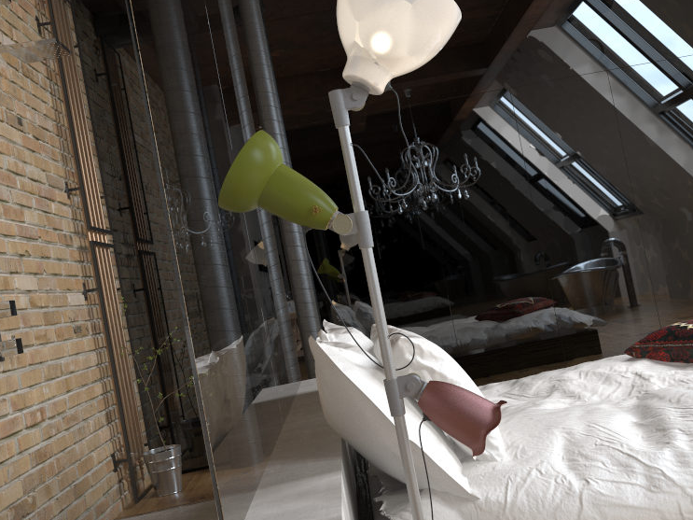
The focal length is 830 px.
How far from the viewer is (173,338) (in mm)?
5247

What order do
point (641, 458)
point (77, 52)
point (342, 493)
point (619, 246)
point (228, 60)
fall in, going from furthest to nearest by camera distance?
point (619, 246) > point (77, 52) > point (228, 60) > point (641, 458) > point (342, 493)

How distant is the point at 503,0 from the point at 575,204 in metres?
1.42

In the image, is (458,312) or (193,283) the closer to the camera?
(193,283)

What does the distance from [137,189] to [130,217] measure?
0.58 feet

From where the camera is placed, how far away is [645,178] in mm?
5302

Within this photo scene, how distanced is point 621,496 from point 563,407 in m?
0.79

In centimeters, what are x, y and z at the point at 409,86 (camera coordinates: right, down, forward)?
(41, -112, 531)

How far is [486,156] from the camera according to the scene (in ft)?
17.4

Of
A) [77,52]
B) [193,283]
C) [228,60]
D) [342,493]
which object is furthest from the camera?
[77,52]

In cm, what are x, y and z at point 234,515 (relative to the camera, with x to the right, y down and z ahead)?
(-22, 50, 165)

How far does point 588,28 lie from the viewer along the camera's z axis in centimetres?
533

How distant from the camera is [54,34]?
454 cm

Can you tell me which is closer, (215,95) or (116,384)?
(215,95)

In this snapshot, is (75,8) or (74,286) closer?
(74,286)

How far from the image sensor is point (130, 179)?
528cm

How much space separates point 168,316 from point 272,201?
12.3 feet

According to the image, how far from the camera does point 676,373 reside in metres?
3.02

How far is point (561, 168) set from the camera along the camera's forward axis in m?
5.30

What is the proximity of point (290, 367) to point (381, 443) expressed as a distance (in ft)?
5.50

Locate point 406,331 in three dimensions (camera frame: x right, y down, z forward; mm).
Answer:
(195, 233, 2694)

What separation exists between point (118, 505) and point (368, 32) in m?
3.50

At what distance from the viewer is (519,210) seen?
5.29 meters
